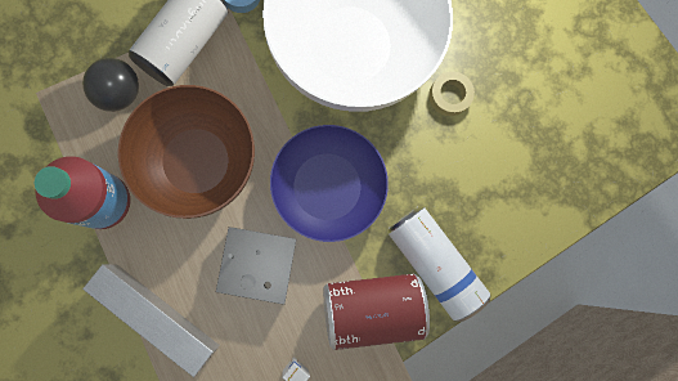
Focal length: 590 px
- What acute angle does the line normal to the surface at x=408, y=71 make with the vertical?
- 47 deg
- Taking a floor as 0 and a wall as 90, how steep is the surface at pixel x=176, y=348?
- 0 deg
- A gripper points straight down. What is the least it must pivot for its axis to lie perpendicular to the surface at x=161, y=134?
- 41 deg
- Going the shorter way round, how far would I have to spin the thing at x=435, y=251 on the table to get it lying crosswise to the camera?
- 53 deg
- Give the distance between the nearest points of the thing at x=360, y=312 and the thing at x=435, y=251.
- 0.005 m
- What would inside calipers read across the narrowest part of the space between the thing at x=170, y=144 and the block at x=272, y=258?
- 0.022 m
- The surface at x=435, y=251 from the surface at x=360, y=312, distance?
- 0.112 m
